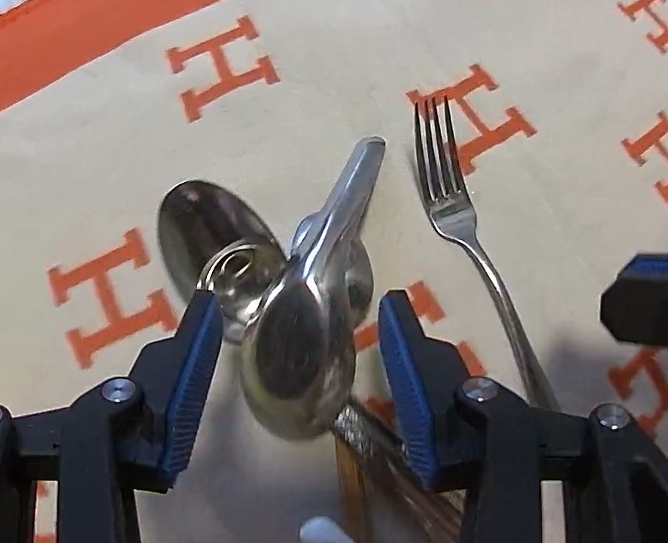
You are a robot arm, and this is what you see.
Range to the flat metal handle seen at (352, 185)?
A) 176 mm
B) 350 mm
C) 88 mm
D) 699 mm
Answer:
A
Check which of the cream cloth seen at (314, 65) and the point at (272, 314) is farther from the camera.
A) the cream cloth seen at (314, 65)
B) the point at (272, 314)
Answer:
A
The fork seen at (453, 215) vs the point at (338, 350), which is nearer the lens?
A) the fork seen at (453, 215)
B) the point at (338, 350)
Answer:
B
Along the viewing direction, how far away is the point at (421, 529)?
A) 20 mm
B) 40 mm
C) 78 mm
D) 153 mm
Answer:
D
Work out how far the point at (220, 402) is from the camera's viewpoint.
A) 163 mm
B) 106 mm
C) 69 mm
Answer:
A
Which one is closer up, the point at (567, 40) or the point at (205, 223)?
A) the point at (567, 40)
B) the point at (205, 223)
Answer:
B
